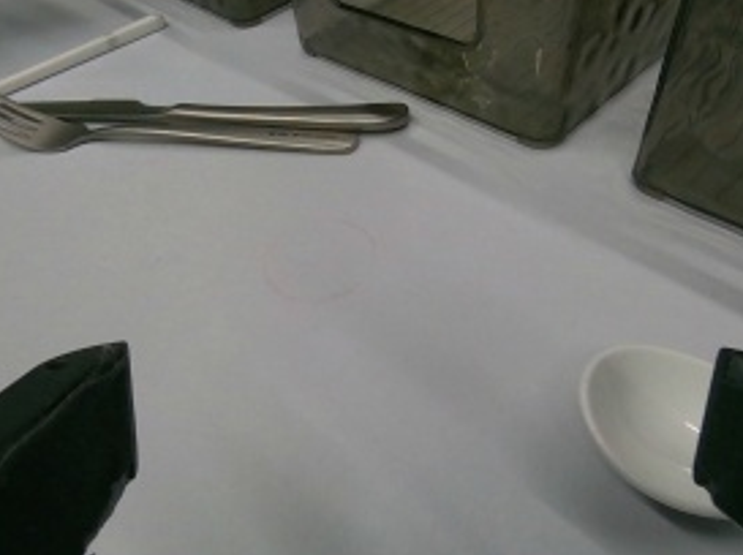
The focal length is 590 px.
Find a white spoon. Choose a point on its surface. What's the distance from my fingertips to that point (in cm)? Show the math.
Where the fingertips would meet: pixel (399, 352), depth ≈ 11.2 cm
White spoon: pixel (643, 393), depth ≈ 14.8 cm
Ahead = object depth - fingertip depth = 14.8 - 11.2 = 3.6 cm
Right of the fingertips ≈ 6.4 cm
Down from the fingertips ≈ 1.2 cm
Straight-line distance = √(ahead² + right² + down²) = √(3.6² + 6.4² + 1.2²) = 7.4 cm
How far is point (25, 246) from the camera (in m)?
0.23
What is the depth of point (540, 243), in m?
0.20
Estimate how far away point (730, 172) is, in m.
0.18
